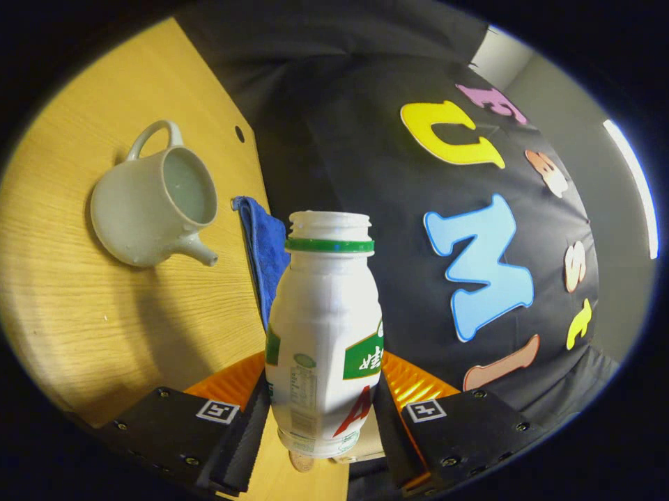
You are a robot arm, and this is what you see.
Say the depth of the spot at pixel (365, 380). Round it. 0.08 metres.
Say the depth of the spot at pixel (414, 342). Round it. 0.45 metres.
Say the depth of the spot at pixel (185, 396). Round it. 0.06 metres.
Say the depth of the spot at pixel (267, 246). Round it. 0.40 metres.
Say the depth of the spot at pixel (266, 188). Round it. 0.52 metres.
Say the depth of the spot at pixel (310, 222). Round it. 0.08 metres.
